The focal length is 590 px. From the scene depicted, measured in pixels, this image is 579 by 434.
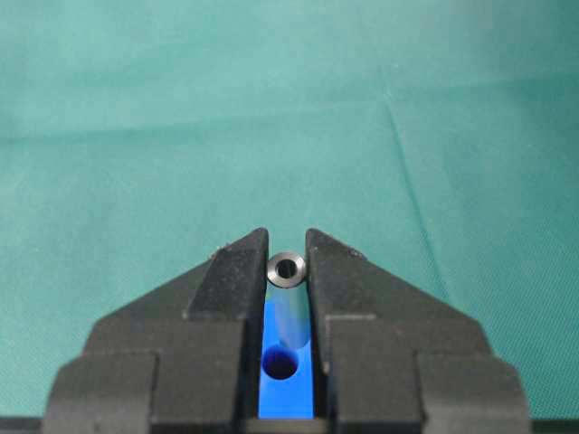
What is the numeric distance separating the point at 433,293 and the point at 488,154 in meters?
0.091

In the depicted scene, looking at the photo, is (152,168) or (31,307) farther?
(152,168)

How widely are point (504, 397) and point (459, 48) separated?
1.048ft

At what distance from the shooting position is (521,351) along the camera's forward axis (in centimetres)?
25.9

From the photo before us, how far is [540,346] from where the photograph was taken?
0.261 m

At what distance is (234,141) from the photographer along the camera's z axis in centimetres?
32.4

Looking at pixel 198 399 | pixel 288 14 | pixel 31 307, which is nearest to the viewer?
pixel 198 399

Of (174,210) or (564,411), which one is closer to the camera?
(564,411)

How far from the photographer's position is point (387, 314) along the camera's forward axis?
98mm

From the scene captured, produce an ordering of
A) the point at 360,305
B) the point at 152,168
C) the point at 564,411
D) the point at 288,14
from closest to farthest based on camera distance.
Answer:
1. the point at 360,305
2. the point at 564,411
3. the point at 152,168
4. the point at 288,14

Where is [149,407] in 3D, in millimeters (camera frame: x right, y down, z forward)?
(-18, 24, 78)

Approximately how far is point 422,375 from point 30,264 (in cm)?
25.1

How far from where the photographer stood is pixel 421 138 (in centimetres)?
32.3

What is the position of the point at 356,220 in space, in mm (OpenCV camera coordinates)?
(36, -3, 296)

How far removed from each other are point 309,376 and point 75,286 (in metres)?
0.131

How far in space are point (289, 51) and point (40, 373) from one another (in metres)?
0.228

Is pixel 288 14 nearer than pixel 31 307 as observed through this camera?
No

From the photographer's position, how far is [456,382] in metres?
0.079

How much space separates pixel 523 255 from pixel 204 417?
24.1cm

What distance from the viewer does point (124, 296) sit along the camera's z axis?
0.908 feet

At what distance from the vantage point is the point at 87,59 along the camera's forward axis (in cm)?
35.9

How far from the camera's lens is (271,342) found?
211 mm

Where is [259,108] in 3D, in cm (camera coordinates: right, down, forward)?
(-1.5, -6.7, 33.5)
